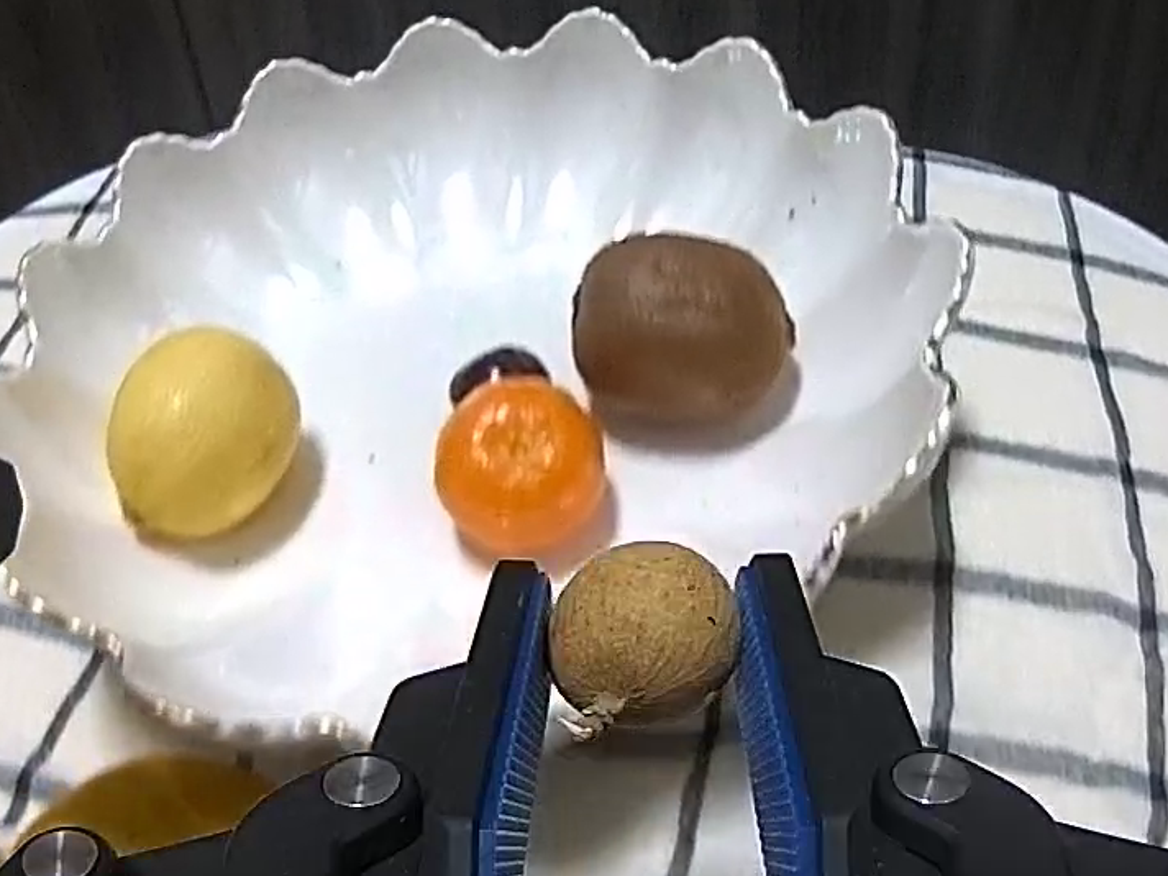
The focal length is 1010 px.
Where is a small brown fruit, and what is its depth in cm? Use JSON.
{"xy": [642, 634], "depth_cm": 10.6}
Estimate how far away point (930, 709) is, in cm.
24.0
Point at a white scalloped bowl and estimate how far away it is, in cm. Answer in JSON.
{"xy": [232, 212], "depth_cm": 35.0}
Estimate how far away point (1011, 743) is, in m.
0.23
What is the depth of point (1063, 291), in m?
0.35
